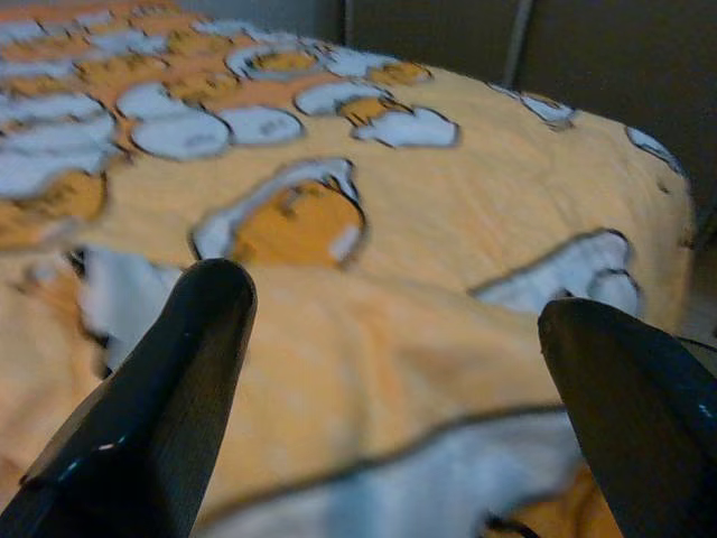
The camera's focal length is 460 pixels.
Tell me which of the spot at pixel column 78, row 389 and the spot at pixel column 525, row 191 sits nearer to the lens.
spot at pixel column 78, row 389
Tell me the distance between the camera and the spot at pixel column 588, row 185. Use cm. Just the number.
48.1
I'm wondering how far the spot at pixel column 439, row 225 is from the spot at pixel column 525, row 191. Use cm. Just the number.
12.0
Which object has the greater depth, the spot at pixel column 492, row 423 or the spot at pixel column 29, row 176?
spot at pixel column 29, row 176
what depth is the spot at pixel column 623, row 246 at
Use cm. Just the number.
43.7
